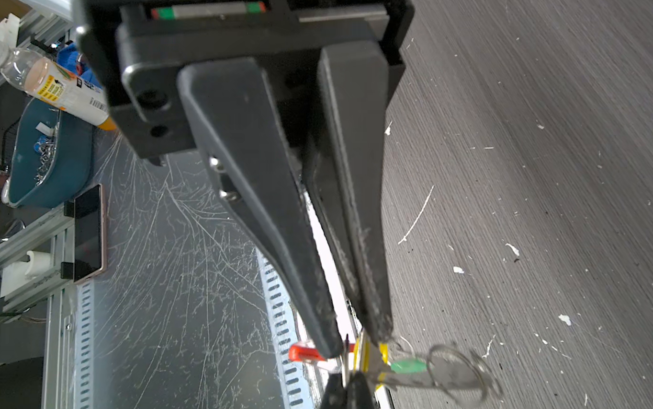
What distance separates point (401, 247) from the camera?
=> I'd say 38.1 cm.
Kindly provide the distance between point (166, 333) and point (194, 200).
=> Looks like 19.2 cm.
What is the distance between point (401, 247) and point (152, 220), measured point to point?
=> It's about 42.7 cm.
